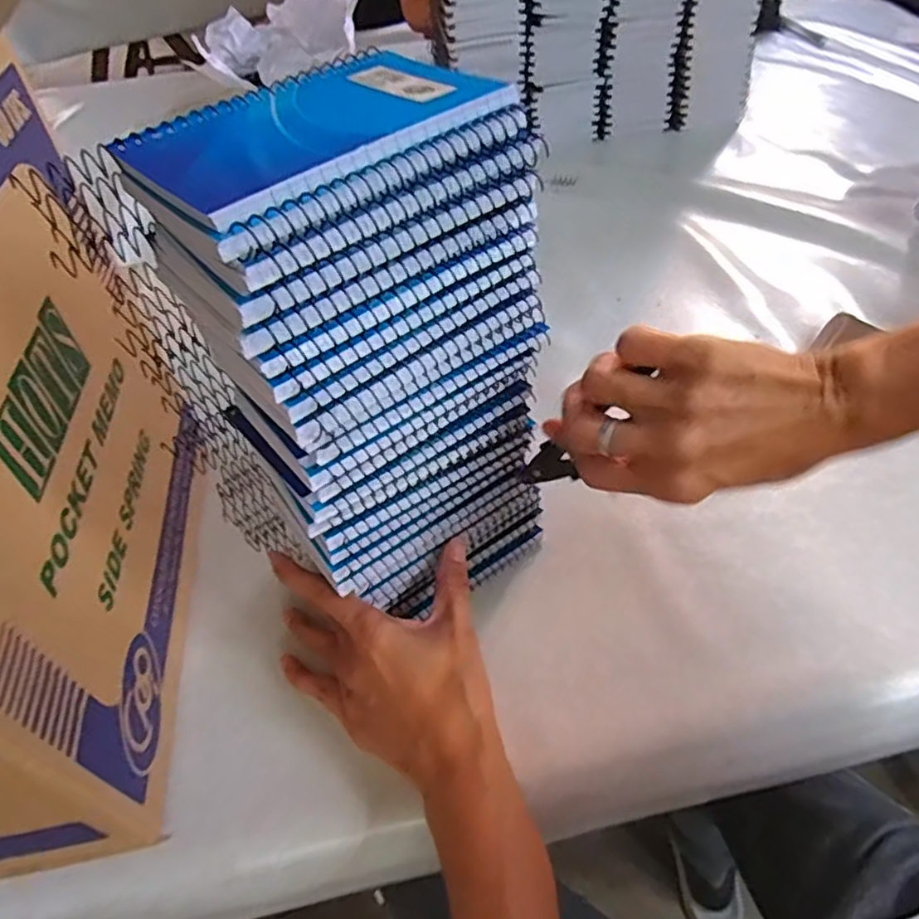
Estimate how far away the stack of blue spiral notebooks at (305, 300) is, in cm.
33.4
